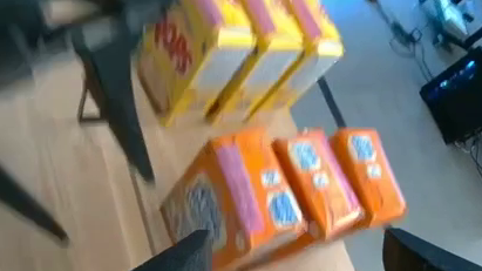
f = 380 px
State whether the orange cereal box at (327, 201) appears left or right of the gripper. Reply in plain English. To bring the tool in line with the orange cereal box at (327, 201), nudge it right.
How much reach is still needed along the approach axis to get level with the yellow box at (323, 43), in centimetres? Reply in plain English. Ignoring sideways offset, the yellow box at (323, 43) is ahead of the fingertips along the gripper's pointing direction by 24.3 cm.
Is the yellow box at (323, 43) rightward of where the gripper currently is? yep
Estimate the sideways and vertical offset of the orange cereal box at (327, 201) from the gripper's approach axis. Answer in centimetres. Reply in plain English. The in-plane displacement from the gripper axis to the orange cereal box at (327, 201) amounts to 2.9 cm to the right and 4.5 cm down.
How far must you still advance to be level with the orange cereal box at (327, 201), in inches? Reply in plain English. Measured along the approach axis, the fingertips are short of the orange cereal box at (327, 201) by 5.1 in.
